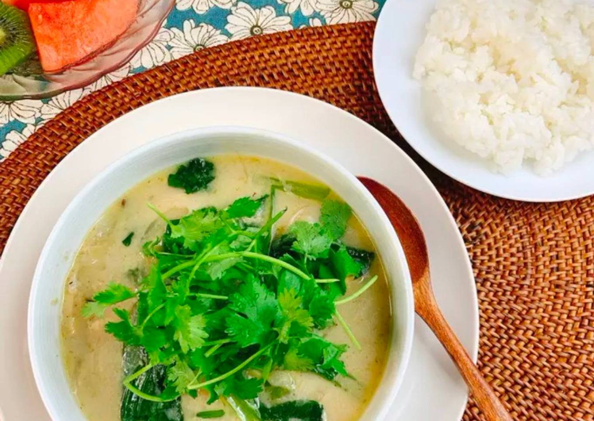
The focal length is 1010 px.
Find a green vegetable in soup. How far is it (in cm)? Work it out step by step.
Location: (293, 411)
Endpoints: (260, 412), (323, 410)
Size in the image = √((323 − 260)² + (412 − 410)²) = 63 px
Actual size ≈ 2.6 cm
Depth = focal length × actual size / size in the image = 1010 × 2.6 / 63 = 41.7 cm
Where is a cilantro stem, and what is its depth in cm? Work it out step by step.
Location: (260, 258)
Endpoints: (163, 275), (309, 276)
Size in the image = √((309 − 163)² + (276 − 275)²) = 146 px
Actual size ≈ 5.7 cm
Depth = focal length × actual size / size in the image = 1010 × 5.7 / 146 = 39.4 cm
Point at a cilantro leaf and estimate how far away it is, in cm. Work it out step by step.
Location: (252, 315)
Endpoints: (244, 346), (259, 282)
Size in the image = √((259 − 244)² + (346 − 282)²) = 66 px
Actual size ≈ 2.5 cm
Depth = focal length × actual size / size in the image = 1010 × 2.5 / 66 = 38.3 cm
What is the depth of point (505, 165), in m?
0.476
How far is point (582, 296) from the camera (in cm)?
47.3
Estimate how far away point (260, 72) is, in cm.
49.0
